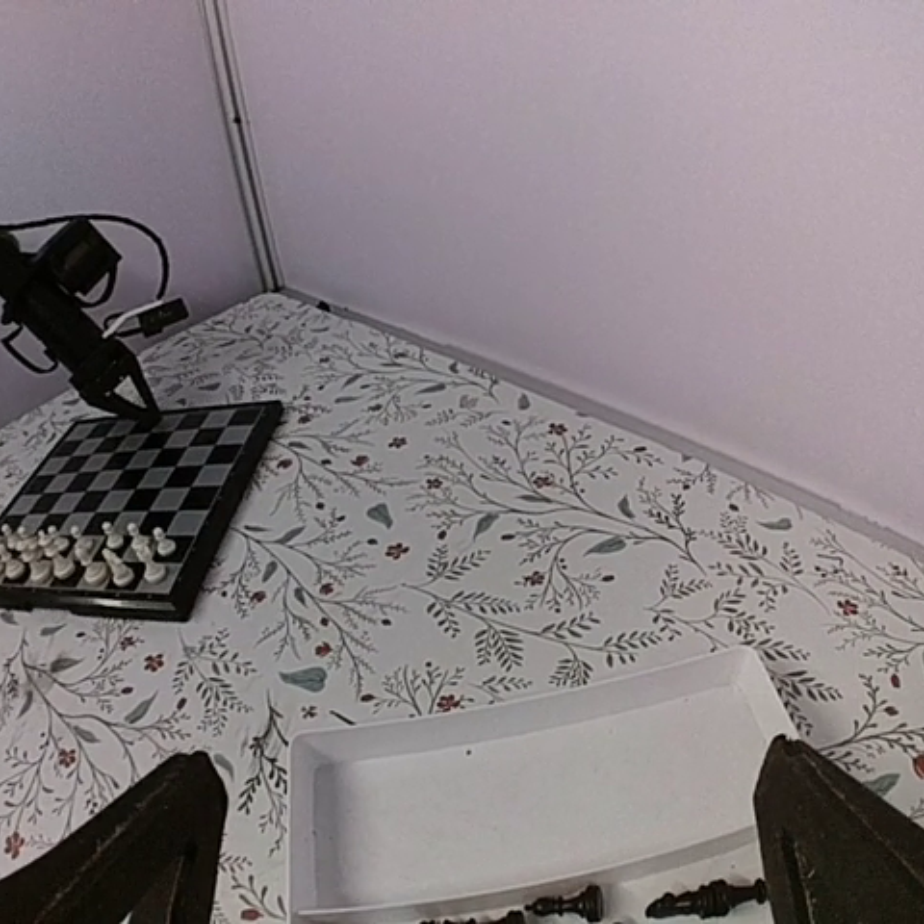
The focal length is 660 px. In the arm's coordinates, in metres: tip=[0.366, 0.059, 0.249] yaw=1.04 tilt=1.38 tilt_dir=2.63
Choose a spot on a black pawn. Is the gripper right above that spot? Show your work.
Black pawn: at (593, 896)
Spot straight below the gripper: below the picture
Offset right in the picture ~ 0.034 m
Offset up in the picture ~ 0.043 m
Picture right, in the arm's axes = (cos(yaw), sin(yaw)) = (cos(1.04), sin(1.04)) = (0.506, 0.862)
Picture up, in the arm's axes = (-sin(yaw), cos(yaw)) = (-0.862, 0.506)
Move = offset right * picture right + offset up * picture up = 0.034 * (0.506, 0.862) + 0.043 * (-0.862, 0.506) = (-0.020, 0.051) m
Target = tip + move = (0.366, 0.059) + (-0.020, 0.051) = (0.346, 0.110) m
Length of the move = sqrt((-0.020)**2 + 0.051**2) = 0.055 m
Lined up (within 0.02 m)? 0.055 >= 0.02, so no
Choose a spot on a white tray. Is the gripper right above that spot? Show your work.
White tray: at (618, 780)
Spot straight below the gripper: below the picture
Offset right in the picture ~ 0.054 m
Offset up in the picture ~ 0.111 m
Picture right, in the arm's axes = (cos(yaw), sin(yaw)) = (cos(1.04), sin(1.04)) = (0.506, 0.862)
Picture up, in the arm's axes = (-sin(yaw), cos(yaw)) = (-0.862, 0.506)
Move = offset right * picture right + offset up * picture up = 0.054 * (0.506, 0.862) + 0.111 * (-0.862, 0.506) = (-0.068, 0.103) m
Target = tip + move = (0.366, 0.059) + (-0.068, 0.103) = (0.298, 0.162) m
Length of the move = sqrt((-0.068)**2 + 0.103**2) = 0.123 m
Lined up (within 0.02 m)? 0.123 >= 0.02, so no
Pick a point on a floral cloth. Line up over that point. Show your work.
Floral cloth: at (451, 543)
Spot straight below the gripper: below the picture
Offset right in the picture ~ -0.041 m
Offset up in the picture ~ 0.310 m
Picture right, in the arm's axes = (cos(yaw), sin(yaw)) = (cos(1.04), sin(1.04)) = (0.506, 0.862)
Picture up, in the arm's axes = (-sin(yaw), cos(yaw)) = (-0.862, 0.506)
Move = offset right * picture right + offset up * picture up = -0.041 * (0.506, 0.862) + 0.310 * (-0.862, 0.506) = (-0.288, 0.122) m
Target = tip + move = (0.366, 0.059) + (-0.288, 0.122) = (0.078, 0.181) m
Length of the move = sqrt((-0.288)**2 + 0.122**2) = 0.313 m
Lined up before the move (within 0.02 m)? 0.313 >= 0.02, so no
